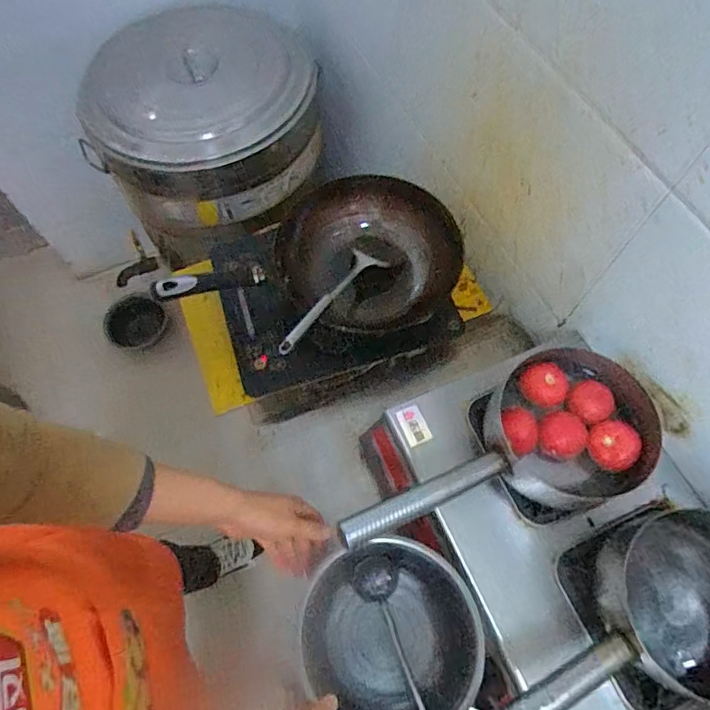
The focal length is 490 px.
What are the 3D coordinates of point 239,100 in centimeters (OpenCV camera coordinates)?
(-24.3, -53.4, 100.7)

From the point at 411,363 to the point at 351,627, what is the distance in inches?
15.34

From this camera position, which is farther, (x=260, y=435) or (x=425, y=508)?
(x=260, y=435)

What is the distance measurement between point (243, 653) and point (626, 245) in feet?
4.288

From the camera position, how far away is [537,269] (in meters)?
0.796

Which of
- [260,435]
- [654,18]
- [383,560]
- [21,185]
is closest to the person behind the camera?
[654,18]

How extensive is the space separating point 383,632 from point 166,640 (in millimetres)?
348

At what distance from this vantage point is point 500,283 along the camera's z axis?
2.976 ft

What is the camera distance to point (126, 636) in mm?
548

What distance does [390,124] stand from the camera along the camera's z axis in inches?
46.02

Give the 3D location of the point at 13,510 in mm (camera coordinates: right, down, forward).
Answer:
(-290, 132, 409)

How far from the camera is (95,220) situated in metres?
1.350

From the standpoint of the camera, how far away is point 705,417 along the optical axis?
0.602 m

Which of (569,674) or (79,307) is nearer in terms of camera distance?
(569,674)

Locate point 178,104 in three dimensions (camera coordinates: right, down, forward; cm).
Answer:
(-39.7, -56.4, 107.6)

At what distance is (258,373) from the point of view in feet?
2.565

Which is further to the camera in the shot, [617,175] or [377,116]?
[377,116]

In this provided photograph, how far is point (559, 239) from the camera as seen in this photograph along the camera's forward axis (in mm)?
725

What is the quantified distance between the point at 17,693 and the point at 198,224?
37.82 inches

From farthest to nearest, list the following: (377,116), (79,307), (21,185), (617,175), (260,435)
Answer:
(79,307), (21,185), (377,116), (260,435), (617,175)

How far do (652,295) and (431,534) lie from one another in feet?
1.314

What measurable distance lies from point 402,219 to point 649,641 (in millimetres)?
656

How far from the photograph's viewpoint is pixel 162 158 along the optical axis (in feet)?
3.057
